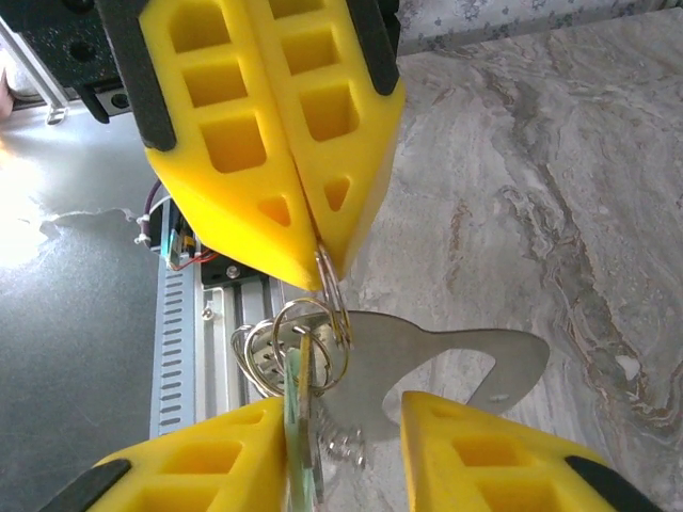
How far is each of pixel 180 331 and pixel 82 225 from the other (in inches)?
8.02

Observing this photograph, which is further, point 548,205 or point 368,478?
point 548,205

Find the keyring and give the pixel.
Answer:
(337,319)

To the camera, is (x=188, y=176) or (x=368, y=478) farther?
(x=368, y=478)

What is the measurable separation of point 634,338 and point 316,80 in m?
0.416

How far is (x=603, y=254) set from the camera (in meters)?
0.427

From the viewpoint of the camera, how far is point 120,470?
0.062m

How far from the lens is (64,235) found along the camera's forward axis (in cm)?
49.0

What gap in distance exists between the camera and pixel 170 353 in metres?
0.402

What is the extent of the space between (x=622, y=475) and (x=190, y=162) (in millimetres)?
391

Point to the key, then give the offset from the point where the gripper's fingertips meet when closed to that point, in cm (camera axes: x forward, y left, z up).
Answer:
(302, 427), offset (-1.3, 0.9, 0.3)

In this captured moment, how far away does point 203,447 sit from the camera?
72mm

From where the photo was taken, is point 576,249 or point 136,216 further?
point 136,216

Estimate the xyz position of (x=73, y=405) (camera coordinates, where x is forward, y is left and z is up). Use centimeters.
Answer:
(37.7, 24.7, -13.7)

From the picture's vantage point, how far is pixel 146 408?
0.373m

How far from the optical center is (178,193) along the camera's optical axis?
80 mm

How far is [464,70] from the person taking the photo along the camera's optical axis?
2.025ft

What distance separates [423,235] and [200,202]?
1.298ft

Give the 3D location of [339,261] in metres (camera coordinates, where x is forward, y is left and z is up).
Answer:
(0.080, 0.001, -0.001)
